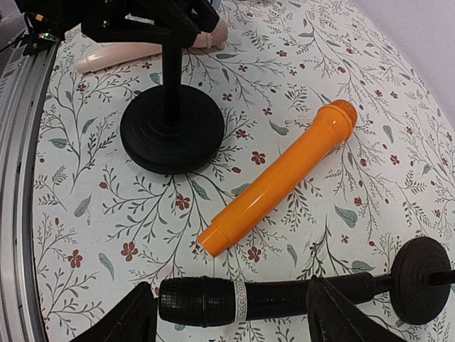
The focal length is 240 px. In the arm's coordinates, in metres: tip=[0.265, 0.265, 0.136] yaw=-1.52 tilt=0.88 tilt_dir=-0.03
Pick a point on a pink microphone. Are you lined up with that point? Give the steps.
Pink microphone: at (116, 53)
Spot straight below the gripper: (221, 285)
Offset right in the image ≈ -0.150 m
Offset up in the image ≈ 0.287 m
Image right, in the arm's axes = (cos(yaw), sin(yaw)) = (cos(-1.52), sin(-1.52)) = (0.051, -0.999)
Image up, in the arm's axes = (-sin(yaw), cos(yaw)) = (0.999, 0.051)
Move = offset right * image right + offset up * image up = -0.150 * (0.051, -0.999) + 0.287 * (0.999, 0.051) = (0.279, 0.164) m
Target = tip + move = (0.265, 0.265) + (0.279, 0.164) = (0.544, 0.429) m
Distance to move = sqrt(0.279^2 + 0.164^2) = 0.324 m
Lined up (within 0.02 m)? 0.324 >= 0.02, so no
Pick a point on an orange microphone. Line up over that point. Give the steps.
Orange microphone: at (330, 128)
Spot straight below the gripper: (221, 285)
Offset right in the image ≈ 0.119 m
Offset up in the image ≈ 0.148 m
Image right, in the arm's axes = (cos(yaw), sin(yaw)) = (cos(-1.52), sin(-1.52)) = (0.051, -0.999)
Image up, in the arm's axes = (-sin(yaw), cos(yaw)) = (0.999, 0.051)
Move = offset right * image right + offset up * image up = 0.119 * (0.051, -0.999) + 0.148 * (0.999, 0.051) = (0.154, -0.111) m
Target = tip + move = (0.265, 0.265) + (0.154, -0.111) = (0.419, 0.154) m
Distance to move = sqrt(0.154^2 + (-0.111)^2) = 0.190 m
Already lined up (within 0.02 m)? 0.190 >= 0.02, so no
